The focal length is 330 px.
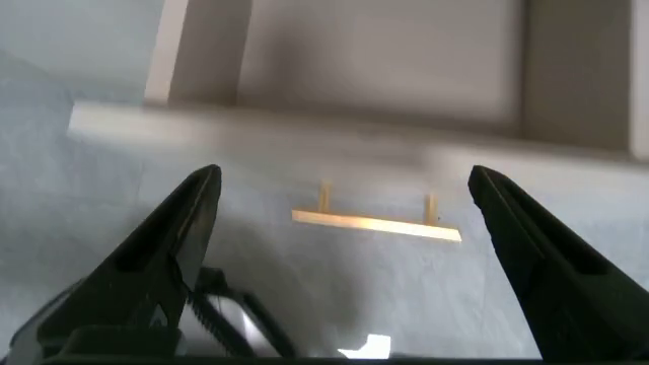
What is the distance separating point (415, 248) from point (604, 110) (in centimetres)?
52.1

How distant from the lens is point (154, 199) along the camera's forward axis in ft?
2.507

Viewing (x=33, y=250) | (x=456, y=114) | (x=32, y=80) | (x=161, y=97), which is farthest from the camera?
(x=33, y=250)

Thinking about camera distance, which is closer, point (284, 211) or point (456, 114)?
point (456, 114)

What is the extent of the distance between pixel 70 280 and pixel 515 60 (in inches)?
37.31

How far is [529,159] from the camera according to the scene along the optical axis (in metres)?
0.205

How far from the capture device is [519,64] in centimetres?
36.8

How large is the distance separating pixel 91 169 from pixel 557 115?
896 mm

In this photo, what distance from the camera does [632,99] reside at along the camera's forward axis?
8.96 inches

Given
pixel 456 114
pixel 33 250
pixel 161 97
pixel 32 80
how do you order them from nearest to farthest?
pixel 161 97, pixel 456 114, pixel 32 80, pixel 33 250

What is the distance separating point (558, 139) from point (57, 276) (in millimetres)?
967

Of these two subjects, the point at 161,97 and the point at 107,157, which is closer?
the point at 161,97

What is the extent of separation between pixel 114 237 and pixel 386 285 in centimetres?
62.5

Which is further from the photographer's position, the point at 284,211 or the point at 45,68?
the point at 284,211

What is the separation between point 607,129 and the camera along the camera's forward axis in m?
0.245

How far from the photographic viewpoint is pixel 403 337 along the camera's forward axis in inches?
27.83

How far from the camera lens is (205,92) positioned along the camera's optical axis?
0.303 meters

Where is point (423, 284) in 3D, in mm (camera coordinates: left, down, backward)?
(-218, 217, -723)

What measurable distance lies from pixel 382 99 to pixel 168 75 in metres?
0.235

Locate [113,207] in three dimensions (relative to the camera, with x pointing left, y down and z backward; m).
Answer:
(0.484, 0.052, -0.765)

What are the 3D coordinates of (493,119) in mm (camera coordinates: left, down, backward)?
(-196, -76, -382)

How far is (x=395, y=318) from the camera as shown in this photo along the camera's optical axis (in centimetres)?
71.1

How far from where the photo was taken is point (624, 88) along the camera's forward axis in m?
0.235
